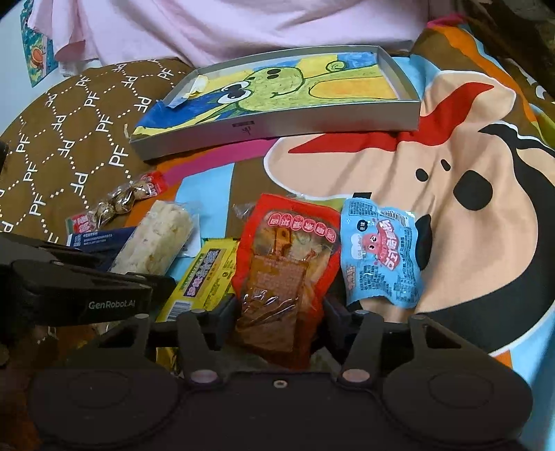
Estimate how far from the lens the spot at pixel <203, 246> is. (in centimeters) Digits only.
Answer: 22
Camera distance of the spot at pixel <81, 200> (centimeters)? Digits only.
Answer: 28
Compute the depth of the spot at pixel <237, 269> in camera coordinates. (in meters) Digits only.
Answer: 0.15
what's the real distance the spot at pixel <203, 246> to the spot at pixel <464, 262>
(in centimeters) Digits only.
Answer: 20
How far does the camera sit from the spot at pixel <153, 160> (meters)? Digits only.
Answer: 0.32
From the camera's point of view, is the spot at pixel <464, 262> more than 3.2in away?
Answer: yes
